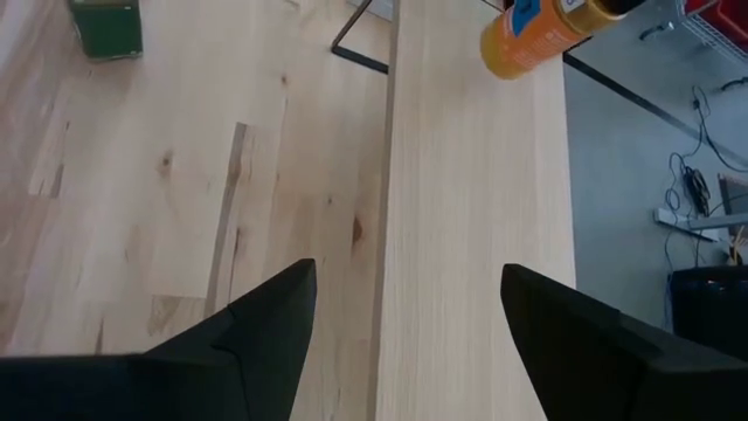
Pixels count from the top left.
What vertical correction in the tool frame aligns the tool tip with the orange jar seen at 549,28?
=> up by 8.2 centimeters
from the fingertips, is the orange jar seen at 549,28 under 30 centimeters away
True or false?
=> true
